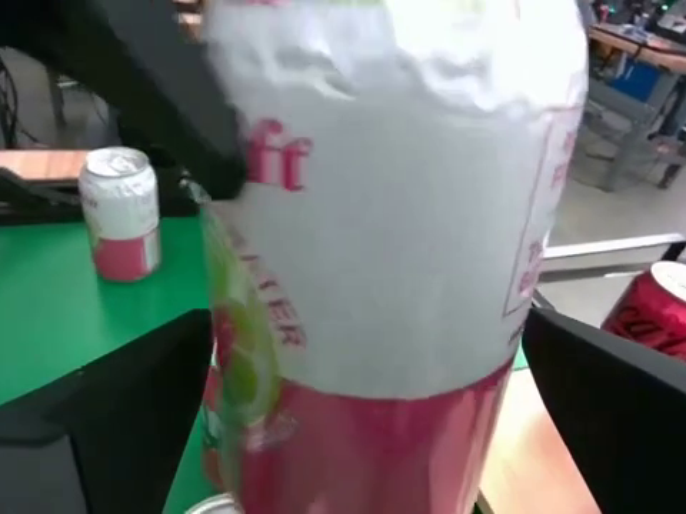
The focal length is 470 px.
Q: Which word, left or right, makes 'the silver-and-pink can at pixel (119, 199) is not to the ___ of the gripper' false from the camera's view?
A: Left
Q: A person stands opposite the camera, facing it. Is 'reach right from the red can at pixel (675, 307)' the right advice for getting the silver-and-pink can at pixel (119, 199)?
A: Yes
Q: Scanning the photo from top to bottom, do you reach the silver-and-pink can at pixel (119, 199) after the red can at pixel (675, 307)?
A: No
